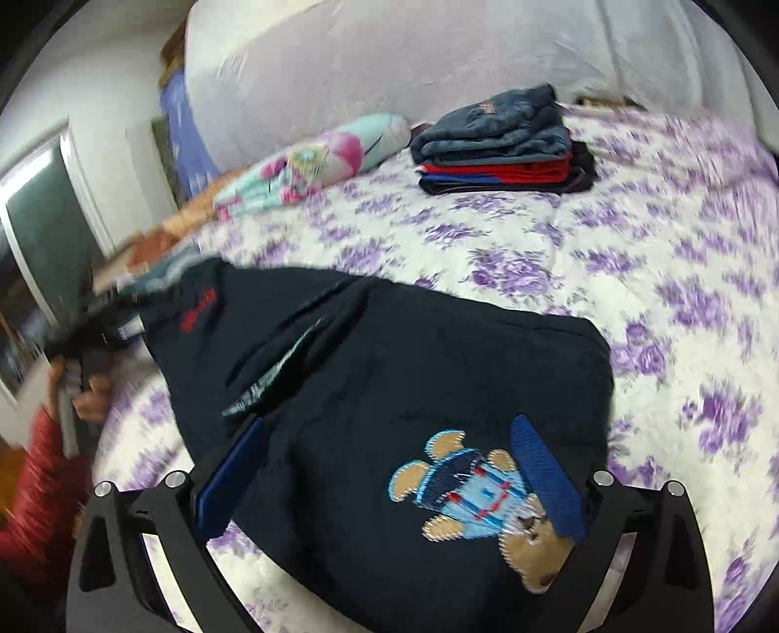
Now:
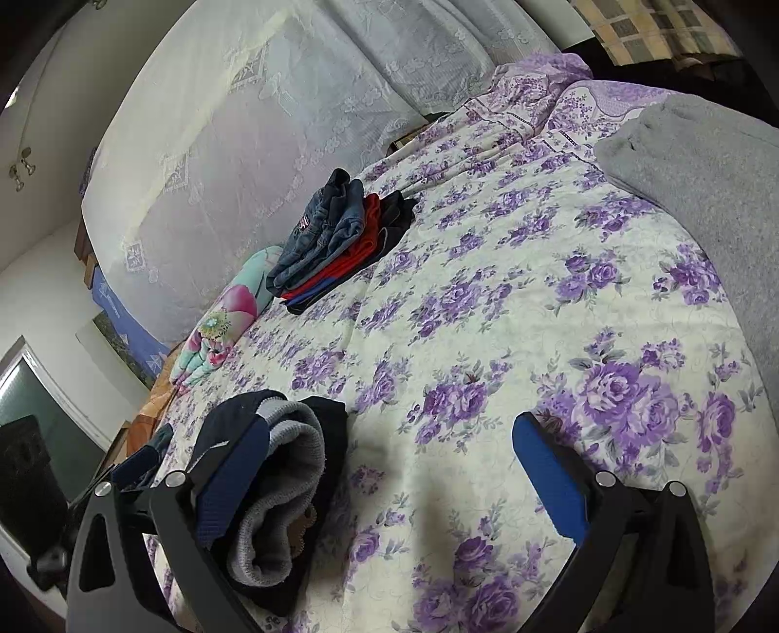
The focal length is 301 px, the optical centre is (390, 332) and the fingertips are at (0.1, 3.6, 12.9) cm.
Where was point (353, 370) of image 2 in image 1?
[590, 308]
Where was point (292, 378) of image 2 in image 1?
[470, 267]
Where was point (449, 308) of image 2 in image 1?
[699, 311]
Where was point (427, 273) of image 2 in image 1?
[657, 253]
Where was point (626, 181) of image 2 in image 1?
out of view
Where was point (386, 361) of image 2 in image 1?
[645, 326]
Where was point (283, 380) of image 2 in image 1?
[442, 261]
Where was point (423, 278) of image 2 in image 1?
[654, 254]
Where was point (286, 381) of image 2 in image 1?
[452, 266]
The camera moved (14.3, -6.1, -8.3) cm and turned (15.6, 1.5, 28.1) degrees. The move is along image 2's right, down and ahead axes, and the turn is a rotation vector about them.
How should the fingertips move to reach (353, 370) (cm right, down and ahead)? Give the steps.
In image 1: (590, 308)
Lens distortion: too large to triangulate
Estimated depth ≈ 25.4 cm
Right of the camera = (x − centre x) × depth / focal length = (353 − 390) × 25.4 / 301 = -3.1 cm
Down from the camera = (y − centre y) × depth / focal length = (370 − 332) × 25.4 / 301 = 3.2 cm
Offset = (right, down, depth) − fingertips = (-3.1, 3.2, 25.4) − (0.1, 3.6, 12.9) = (-3.2, -0.4, 12.5) cm
If I closed now, would that point be between the fingertips? no
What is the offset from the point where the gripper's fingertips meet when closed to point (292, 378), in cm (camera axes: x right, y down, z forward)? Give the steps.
In image 1: (470, 267)
Lens distortion: small
With the camera's turn undone = (470, 267) rotated by (-15.6, -1.5, -28.1) degrees = (440, 320)
Parallax in x = 440 − 292 = 148 px
Pixels from centre = 440 − 390 = 50 px
Depth = (focal length × move right − pixels from centre × move ahead) / parallax = (301 × 14.3 − 50 × (-8.3)) / 148 = (4304.3 − (-415)) / 148 = 4719.3 / 148 = 31.9 cm
Right of the camera ≈ -10.9 cm
Down from the camera ≈ 5.1 cm
Offset = (right, down, depth) − fingertips = (-10.9, 5.1, 31.9) − (0.1, 3.6, 12.9) = (-11.0, 1.5, 19.0) cm
If I closed now, would that point be between the fingertips? no
